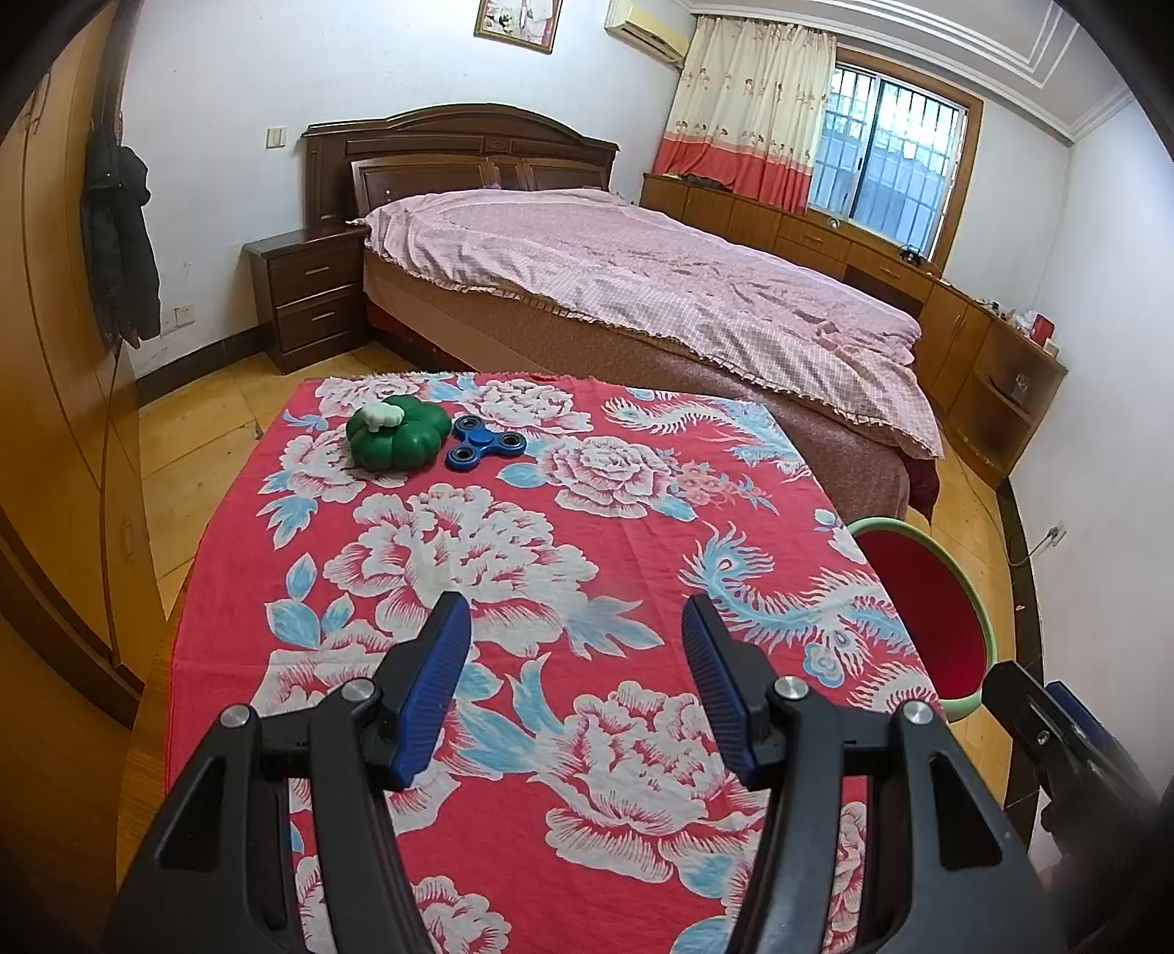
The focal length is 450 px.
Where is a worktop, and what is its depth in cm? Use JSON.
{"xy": [623, 528], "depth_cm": 34.3}
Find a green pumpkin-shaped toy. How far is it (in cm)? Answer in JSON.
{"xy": [395, 434], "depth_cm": 35.0}
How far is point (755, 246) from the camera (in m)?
2.690
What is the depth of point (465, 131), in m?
1.684
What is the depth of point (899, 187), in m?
2.175
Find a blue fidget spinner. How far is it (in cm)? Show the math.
Location: (486, 442)
Edge pixels: (458, 441), (521, 455)
Apparent size = sqrt((521 - 458)**2 + (455 - 441)**2) = 65 px
Real size ~ 5.8 cm
Depth = focal length * real size / apparent size = 450 * 5.8 / 65 = 40.2 cm
